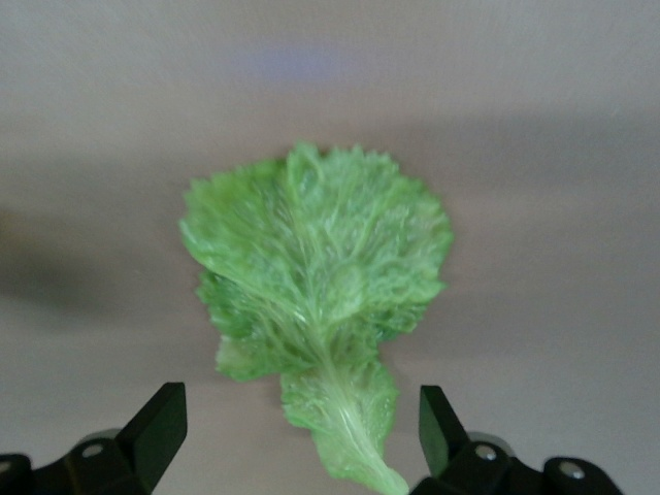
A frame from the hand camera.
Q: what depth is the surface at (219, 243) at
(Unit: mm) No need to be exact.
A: Around 158 mm.
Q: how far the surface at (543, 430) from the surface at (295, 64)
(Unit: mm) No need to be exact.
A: Around 239 mm.
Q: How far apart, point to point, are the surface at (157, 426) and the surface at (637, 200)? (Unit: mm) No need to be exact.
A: Around 215 mm.
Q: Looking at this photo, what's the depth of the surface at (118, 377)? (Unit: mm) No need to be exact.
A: Around 216 mm.
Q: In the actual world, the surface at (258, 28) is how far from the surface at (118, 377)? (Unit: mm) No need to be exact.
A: Around 190 mm.
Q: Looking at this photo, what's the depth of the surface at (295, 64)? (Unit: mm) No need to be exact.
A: Around 156 mm.
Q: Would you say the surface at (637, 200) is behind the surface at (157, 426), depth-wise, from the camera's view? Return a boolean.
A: True
